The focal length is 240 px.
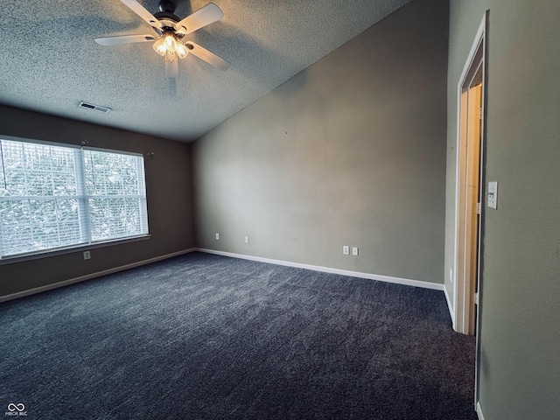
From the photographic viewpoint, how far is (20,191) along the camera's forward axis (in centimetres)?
305

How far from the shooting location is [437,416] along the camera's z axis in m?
1.33

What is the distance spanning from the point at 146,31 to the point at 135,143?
7.70 ft

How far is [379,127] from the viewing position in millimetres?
3150

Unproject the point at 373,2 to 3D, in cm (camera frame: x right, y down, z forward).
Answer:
(104, -232, 272)

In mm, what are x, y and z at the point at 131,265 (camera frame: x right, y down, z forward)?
(-2581, 967, 4242)

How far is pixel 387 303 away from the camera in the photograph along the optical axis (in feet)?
8.75

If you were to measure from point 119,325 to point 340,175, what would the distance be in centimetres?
312

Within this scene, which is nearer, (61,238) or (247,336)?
(247,336)

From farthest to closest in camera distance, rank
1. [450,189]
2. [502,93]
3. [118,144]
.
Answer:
[118,144] > [450,189] > [502,93]

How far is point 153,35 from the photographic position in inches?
78.9

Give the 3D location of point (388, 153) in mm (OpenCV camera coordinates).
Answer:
(1391, -721, 3113)

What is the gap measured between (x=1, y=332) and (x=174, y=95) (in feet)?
10.6

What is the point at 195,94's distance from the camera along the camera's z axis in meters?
3.57

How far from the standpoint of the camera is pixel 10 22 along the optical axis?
198cm

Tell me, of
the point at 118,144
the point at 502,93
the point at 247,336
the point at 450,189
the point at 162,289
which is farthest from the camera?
the point at 118,144

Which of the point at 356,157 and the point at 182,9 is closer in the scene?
the point at 182,9

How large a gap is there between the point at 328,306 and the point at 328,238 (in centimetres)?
120

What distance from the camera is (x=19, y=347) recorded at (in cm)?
206

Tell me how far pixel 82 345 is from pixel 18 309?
1.44m

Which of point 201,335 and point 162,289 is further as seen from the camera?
point 162,289

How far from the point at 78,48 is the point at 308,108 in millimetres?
2719

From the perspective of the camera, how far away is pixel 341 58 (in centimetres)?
332
